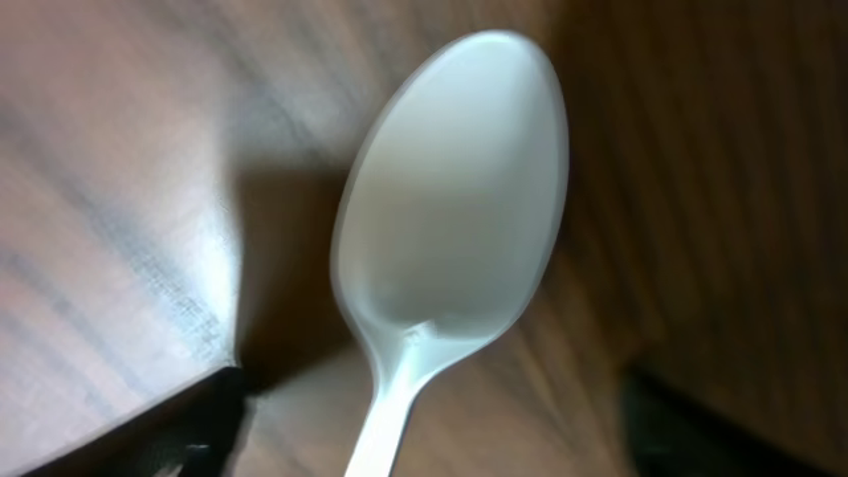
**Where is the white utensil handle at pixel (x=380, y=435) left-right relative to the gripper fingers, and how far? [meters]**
left 0.010 m

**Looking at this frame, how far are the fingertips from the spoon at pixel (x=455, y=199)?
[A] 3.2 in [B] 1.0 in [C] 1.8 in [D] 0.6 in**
[C]

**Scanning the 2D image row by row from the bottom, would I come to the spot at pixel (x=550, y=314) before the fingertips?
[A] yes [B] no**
[B]

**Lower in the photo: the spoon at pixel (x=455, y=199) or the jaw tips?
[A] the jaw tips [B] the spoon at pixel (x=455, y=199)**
[A]

